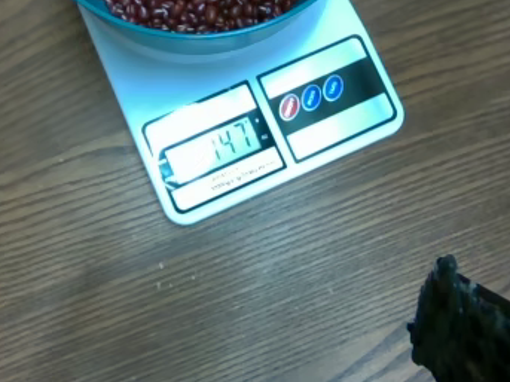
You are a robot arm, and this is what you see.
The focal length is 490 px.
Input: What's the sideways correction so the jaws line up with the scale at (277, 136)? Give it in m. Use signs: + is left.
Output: -0.047
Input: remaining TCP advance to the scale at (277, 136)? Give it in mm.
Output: 178
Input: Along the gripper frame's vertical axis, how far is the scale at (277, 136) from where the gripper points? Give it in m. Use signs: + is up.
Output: -0.059
